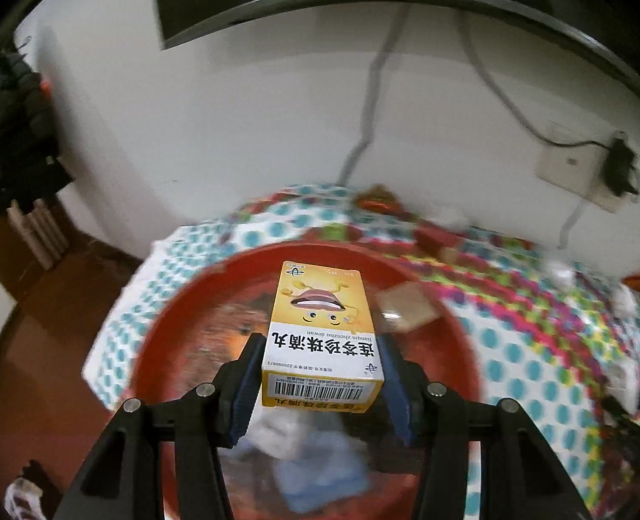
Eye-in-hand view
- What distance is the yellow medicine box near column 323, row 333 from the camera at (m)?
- Around 0.113m
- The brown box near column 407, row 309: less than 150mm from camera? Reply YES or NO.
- NO
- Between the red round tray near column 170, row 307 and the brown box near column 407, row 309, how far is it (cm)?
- Around 24.5cm
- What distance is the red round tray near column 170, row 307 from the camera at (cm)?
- Around 25.1cm
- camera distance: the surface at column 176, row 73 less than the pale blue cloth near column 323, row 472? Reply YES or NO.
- NO
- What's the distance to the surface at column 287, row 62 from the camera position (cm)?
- Around 29.3cm
